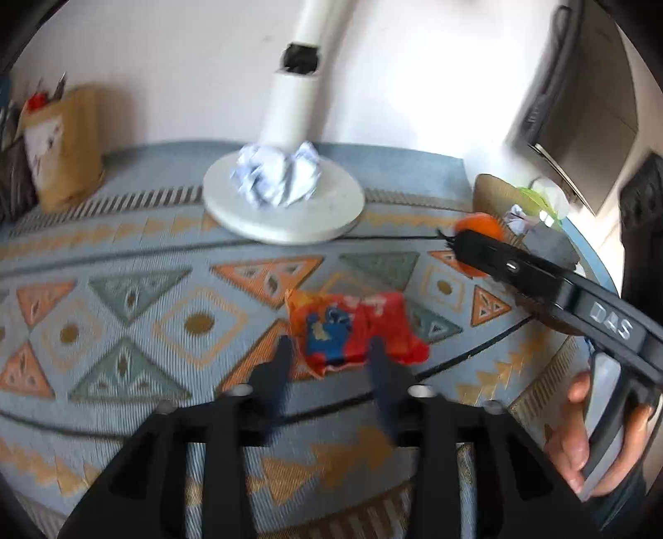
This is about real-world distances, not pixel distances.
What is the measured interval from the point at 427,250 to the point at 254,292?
171 mm

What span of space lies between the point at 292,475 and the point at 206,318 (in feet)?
0.325

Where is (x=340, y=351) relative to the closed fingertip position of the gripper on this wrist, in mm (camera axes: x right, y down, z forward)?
(7, 6, 3)

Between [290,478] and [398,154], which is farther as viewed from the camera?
[398,154]

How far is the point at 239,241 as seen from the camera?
0.182 m

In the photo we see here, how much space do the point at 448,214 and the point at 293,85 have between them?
0.824ft

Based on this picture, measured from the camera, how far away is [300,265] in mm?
183

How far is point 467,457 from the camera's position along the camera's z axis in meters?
0.114

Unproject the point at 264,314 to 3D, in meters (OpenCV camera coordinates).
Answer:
(-0.039, 0.023, 0.150)

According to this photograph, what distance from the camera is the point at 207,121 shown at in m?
0.231

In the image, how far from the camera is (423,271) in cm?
21.7

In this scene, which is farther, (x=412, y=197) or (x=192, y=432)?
(x=412, y=197)

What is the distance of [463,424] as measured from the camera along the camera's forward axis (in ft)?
0.206

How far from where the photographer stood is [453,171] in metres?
0.377

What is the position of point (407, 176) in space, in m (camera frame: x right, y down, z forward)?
(0.117, -0.149, 0.345)

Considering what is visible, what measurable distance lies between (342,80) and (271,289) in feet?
0.855

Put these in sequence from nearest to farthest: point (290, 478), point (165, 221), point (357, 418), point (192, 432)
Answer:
1. point (192, 432)
2. point (290, 478)
3. point (357, 418)
4. point (165, 221)

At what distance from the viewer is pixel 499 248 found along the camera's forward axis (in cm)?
10.2

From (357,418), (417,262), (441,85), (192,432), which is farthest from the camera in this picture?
(441,85)

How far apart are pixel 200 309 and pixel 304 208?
0.375 feet

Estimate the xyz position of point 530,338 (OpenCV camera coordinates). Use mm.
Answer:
(214, 65, 201)

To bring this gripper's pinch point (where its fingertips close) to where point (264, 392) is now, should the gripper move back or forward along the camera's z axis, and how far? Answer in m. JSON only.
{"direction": "back", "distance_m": 0.054}

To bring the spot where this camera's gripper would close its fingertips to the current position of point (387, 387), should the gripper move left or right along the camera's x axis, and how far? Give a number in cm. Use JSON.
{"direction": "right", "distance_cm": 2.1}

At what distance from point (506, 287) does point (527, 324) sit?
50 millimetres

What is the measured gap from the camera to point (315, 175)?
186mm

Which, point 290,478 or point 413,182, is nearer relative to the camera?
point 290,478

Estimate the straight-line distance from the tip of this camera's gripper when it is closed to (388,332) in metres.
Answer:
0.038
